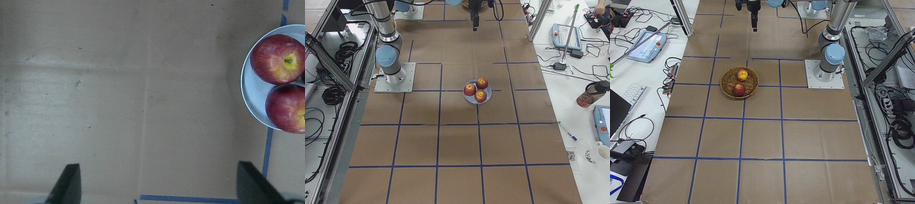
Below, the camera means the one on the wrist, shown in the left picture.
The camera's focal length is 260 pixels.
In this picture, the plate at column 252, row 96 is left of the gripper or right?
right
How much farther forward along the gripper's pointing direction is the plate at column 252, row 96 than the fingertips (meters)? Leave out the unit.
0.296
